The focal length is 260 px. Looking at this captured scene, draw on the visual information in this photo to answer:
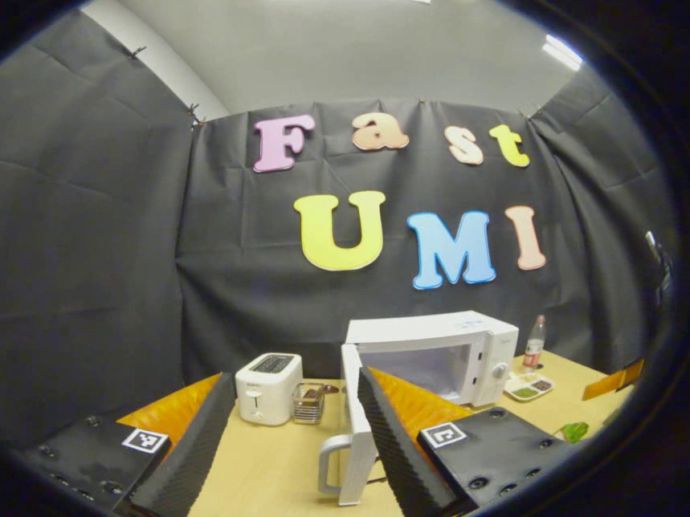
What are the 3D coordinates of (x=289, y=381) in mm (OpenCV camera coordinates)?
(-127, 361, 579)

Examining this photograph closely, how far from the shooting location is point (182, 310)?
87.0cm

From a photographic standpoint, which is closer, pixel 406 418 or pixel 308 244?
pixel 406 418

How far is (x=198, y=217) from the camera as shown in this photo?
950 millimetres

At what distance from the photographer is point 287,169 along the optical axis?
1035 millimetres

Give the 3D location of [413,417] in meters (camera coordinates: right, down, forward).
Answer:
(0.035, 0.078, 0.091)

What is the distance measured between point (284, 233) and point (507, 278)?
964 mm

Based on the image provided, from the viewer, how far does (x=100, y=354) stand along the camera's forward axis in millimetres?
441

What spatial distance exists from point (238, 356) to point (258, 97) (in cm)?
282.2

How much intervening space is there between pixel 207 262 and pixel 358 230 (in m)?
0.613

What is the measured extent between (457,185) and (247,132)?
105.3 centimetres

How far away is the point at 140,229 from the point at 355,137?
1.021 metres

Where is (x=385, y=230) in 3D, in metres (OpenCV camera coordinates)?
(0.161, -0.124, 0.983)

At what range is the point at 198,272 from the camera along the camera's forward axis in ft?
2.954

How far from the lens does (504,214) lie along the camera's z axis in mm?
1009

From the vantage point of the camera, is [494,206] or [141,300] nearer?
[141,300]

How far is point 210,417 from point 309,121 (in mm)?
1339

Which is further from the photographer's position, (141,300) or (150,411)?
(141,300)

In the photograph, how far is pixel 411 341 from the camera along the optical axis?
0.545 meters

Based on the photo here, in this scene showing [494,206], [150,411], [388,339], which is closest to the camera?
[150,411]

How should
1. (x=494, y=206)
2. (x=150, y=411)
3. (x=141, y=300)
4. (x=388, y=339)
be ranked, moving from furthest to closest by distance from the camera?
(x=494, y=206) > (x=141, y=300) > (x=388, y=339) > (x=150, y=411)

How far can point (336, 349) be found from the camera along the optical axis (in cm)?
89.1

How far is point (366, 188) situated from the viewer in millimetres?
1020
